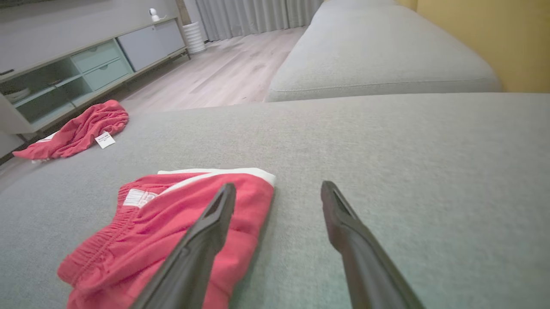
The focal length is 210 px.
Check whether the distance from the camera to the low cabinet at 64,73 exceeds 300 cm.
No
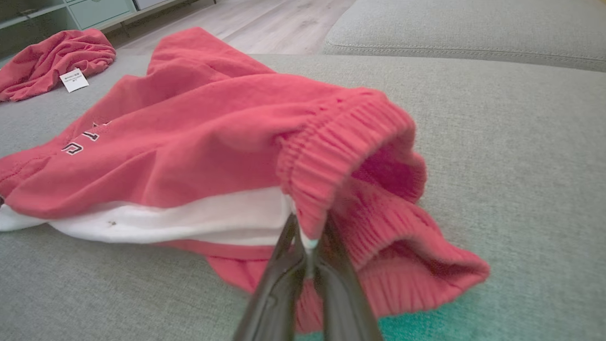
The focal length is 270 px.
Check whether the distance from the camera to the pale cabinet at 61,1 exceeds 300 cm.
No
